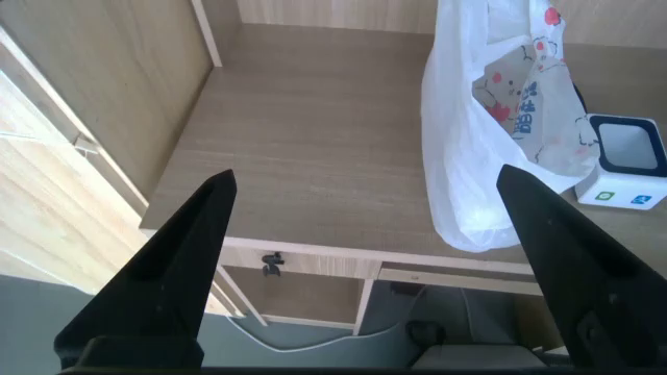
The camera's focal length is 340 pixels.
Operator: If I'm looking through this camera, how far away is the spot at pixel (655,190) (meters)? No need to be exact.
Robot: Approx. 0.41 meters
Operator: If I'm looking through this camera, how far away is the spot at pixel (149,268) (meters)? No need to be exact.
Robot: Approx. 0.08 meters
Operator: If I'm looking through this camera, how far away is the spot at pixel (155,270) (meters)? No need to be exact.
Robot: Approx. 0.08 meters
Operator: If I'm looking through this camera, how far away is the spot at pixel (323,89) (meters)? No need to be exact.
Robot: Approx. 0.56 meters
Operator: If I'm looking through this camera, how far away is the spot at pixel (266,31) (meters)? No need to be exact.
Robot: Approx. 0.65 meters
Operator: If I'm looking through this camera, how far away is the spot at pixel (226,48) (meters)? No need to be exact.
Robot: Approx. 0.60 meters
